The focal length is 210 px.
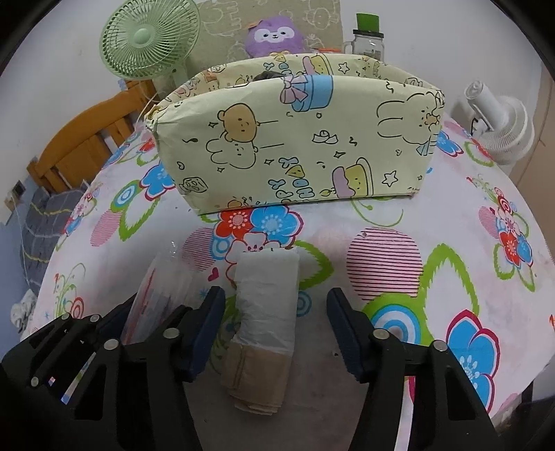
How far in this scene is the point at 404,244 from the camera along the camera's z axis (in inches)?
5.32

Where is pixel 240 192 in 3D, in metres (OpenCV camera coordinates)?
(-0.025, -0.032, 0.150)

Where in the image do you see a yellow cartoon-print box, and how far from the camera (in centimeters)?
(298,146), 11.9 centimeters

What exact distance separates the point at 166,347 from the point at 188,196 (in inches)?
4.76

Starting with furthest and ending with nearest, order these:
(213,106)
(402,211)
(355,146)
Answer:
(402,211), (355,146), (213,106)

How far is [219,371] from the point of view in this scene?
4.13 inches

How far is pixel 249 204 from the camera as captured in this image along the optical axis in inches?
6.37

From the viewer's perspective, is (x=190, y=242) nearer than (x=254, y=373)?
No

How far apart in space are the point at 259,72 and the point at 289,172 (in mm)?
154

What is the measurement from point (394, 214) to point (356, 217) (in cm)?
3.4

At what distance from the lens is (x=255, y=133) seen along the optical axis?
110mm

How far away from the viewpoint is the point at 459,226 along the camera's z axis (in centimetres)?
13.5

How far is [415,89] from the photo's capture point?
82 mm

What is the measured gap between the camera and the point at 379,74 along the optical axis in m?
0.146

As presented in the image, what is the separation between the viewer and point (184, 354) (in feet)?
0.216

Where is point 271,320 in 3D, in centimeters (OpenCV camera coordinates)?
(-0.2, 4.3, 10.6)

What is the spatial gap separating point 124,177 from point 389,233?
1.125 feet

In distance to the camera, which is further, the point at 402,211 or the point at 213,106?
the point at 402,211
